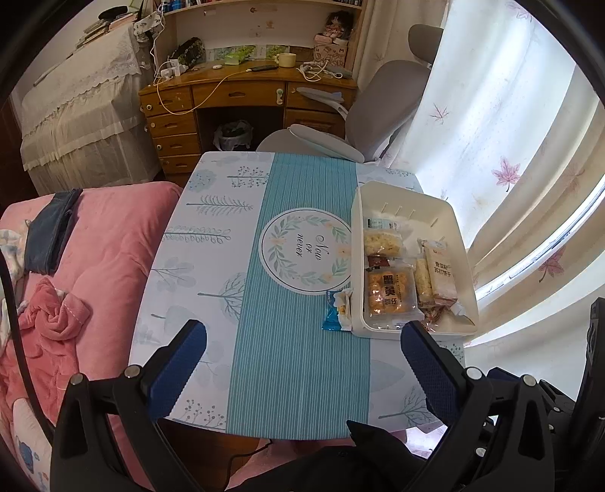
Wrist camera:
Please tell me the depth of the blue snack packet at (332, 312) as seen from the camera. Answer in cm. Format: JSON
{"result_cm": 38.2}

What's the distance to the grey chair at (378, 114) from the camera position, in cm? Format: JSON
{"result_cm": 67.9}

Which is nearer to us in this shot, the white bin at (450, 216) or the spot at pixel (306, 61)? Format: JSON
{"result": "white bin at (450, 216)"}

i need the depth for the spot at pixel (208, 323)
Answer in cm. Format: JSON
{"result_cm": 37.1}

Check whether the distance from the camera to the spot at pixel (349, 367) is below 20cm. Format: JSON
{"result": false}

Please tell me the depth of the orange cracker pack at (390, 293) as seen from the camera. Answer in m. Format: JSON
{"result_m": 0.359}

